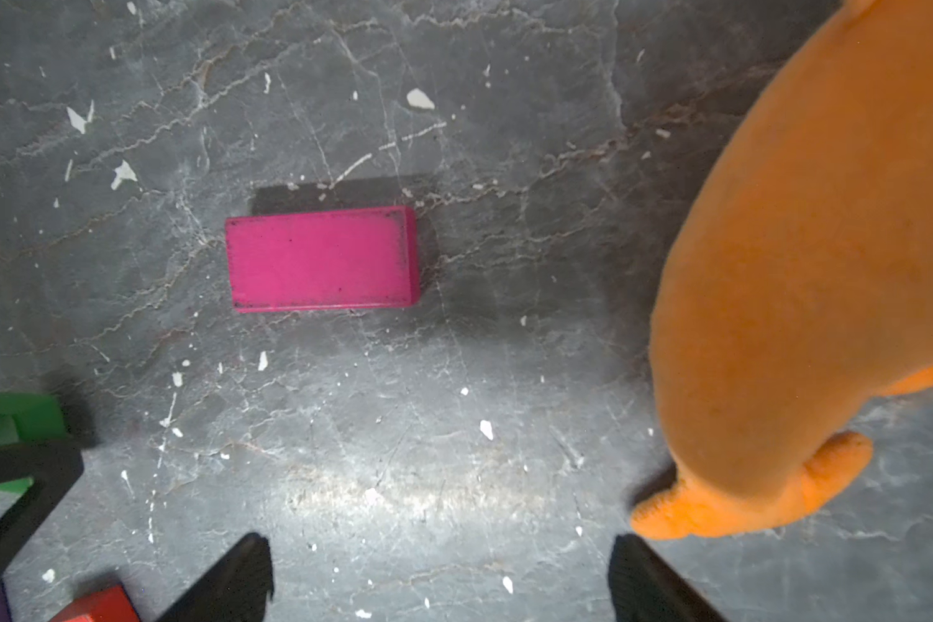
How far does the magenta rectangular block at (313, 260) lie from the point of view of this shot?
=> 13.1 cm
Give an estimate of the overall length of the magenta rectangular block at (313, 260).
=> 6.1 cm
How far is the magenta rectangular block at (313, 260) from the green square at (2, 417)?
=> 12.1 cm
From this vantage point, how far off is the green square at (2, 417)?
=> 14.3 cm
